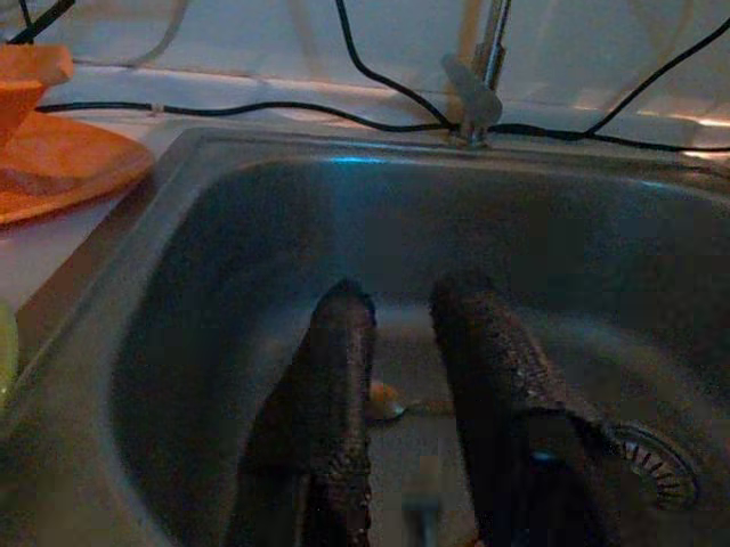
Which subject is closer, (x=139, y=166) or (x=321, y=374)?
(x=321, y=374)

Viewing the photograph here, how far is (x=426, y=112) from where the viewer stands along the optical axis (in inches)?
18.25

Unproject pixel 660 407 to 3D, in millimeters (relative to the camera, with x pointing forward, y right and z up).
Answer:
(432, 280, -123)

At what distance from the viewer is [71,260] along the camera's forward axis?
0.205 meters

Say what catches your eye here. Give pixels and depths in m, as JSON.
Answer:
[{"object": "small spoon", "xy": [387, 400], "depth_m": 0.380}]

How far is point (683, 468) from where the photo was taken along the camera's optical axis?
0.384 meters

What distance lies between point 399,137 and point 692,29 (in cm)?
32.6

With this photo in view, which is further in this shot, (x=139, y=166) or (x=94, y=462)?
(x=139, y=166)

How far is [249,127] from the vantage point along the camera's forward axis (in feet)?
1.336

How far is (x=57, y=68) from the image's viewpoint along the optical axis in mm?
256

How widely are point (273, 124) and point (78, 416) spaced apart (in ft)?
1.128

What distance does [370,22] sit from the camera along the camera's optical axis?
425 millimetres

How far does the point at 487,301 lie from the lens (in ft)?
0.271

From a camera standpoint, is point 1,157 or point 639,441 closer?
point 1,157

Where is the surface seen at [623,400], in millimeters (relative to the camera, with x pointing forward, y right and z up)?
(440, 248, -118)

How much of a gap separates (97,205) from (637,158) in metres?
0.478

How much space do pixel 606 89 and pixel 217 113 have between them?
1.332ft

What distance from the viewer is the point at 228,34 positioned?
417 mm
